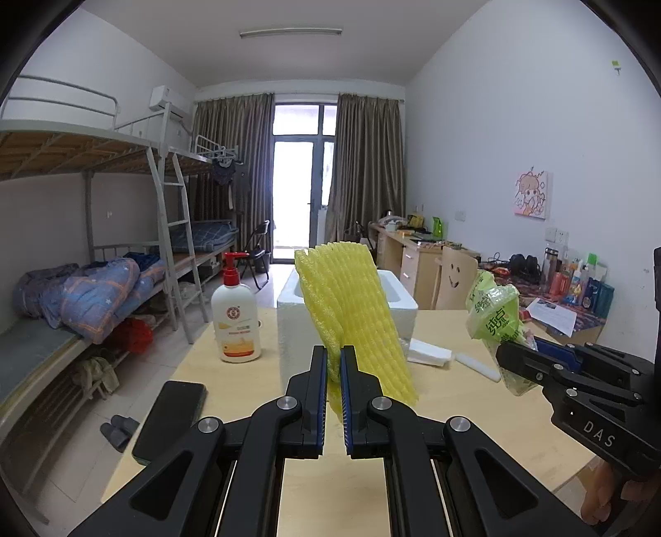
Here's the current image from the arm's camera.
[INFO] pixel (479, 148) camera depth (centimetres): 155.9
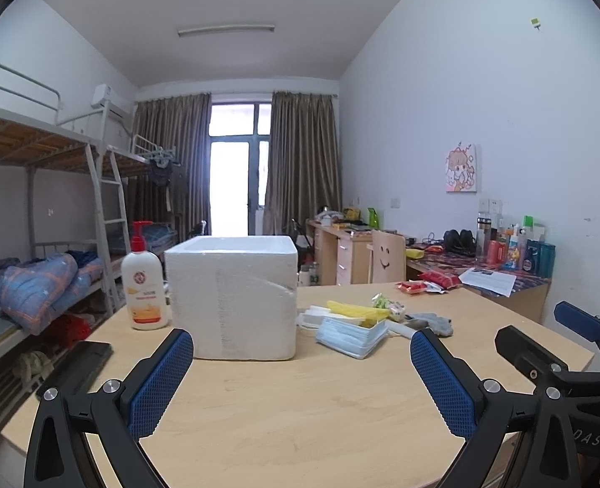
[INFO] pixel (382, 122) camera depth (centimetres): 229.2
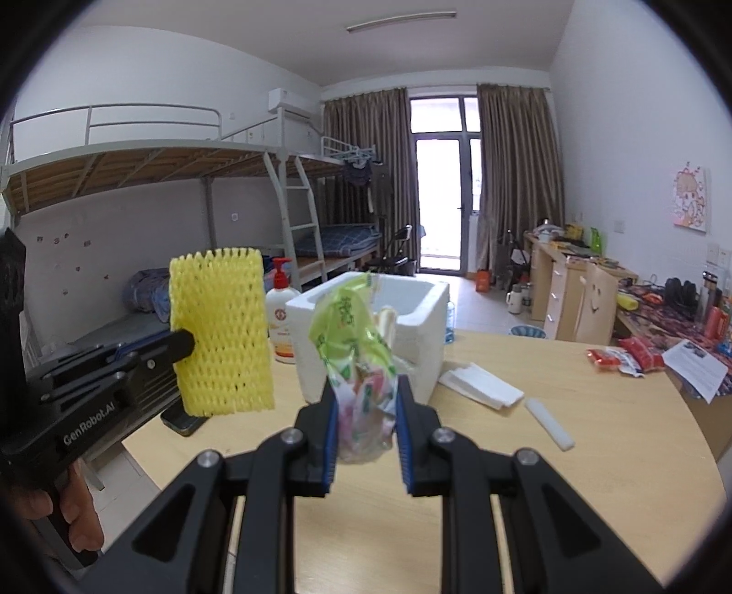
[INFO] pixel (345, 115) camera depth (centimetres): 328.7
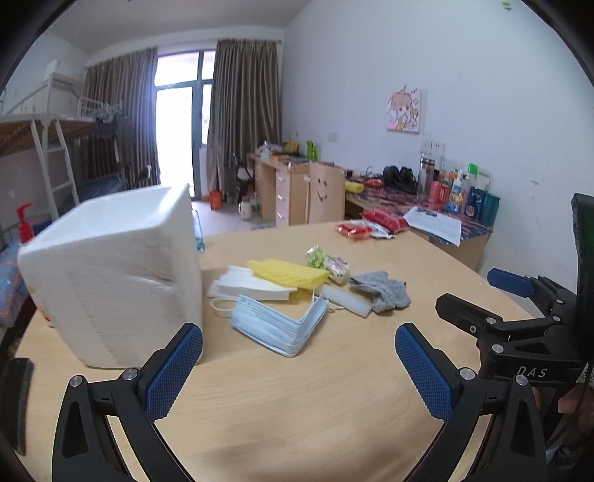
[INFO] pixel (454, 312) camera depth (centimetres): 11.6
